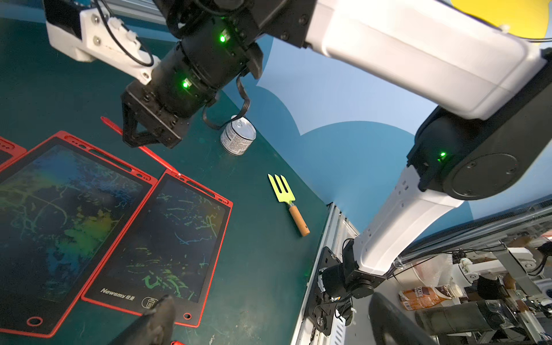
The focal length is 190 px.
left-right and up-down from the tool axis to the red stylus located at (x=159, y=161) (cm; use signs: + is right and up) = (-20.6, -3.1)
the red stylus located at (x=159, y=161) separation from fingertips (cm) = 34.4
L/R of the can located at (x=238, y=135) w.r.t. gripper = left
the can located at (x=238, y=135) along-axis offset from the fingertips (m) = 0.393
